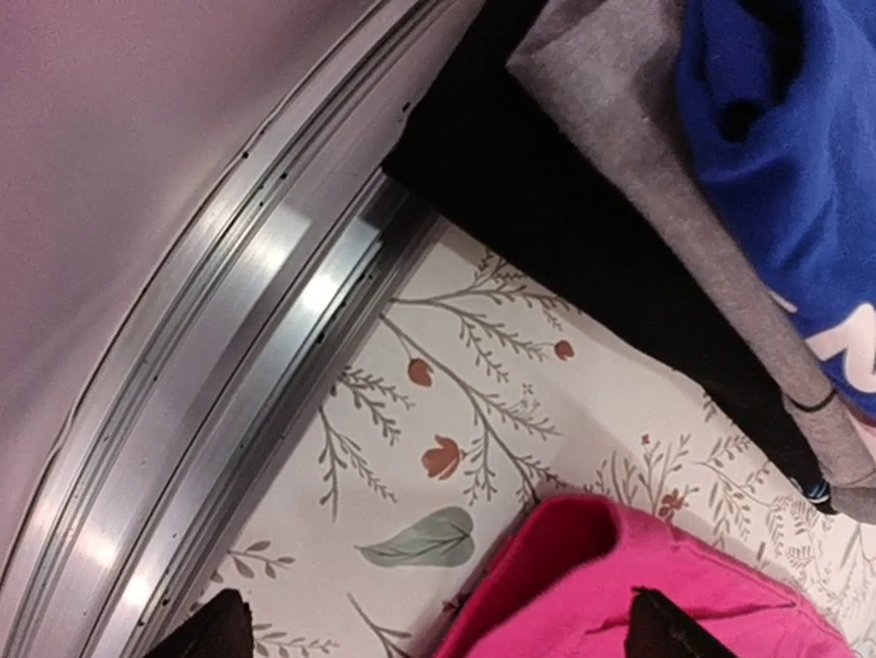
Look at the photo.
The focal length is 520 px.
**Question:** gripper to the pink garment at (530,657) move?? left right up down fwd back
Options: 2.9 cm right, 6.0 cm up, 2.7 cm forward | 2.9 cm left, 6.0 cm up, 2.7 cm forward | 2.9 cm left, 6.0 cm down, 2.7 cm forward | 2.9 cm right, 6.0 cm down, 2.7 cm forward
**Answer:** 2.9 cm right, 6.0 cm down, 2.7 cm forward

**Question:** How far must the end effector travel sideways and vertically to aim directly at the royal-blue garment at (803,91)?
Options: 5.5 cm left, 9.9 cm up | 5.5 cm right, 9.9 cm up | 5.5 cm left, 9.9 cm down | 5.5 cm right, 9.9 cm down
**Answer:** 5.5 cm right, 9.9 cm up

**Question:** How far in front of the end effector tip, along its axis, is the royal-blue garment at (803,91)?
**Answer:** 0.8 cm

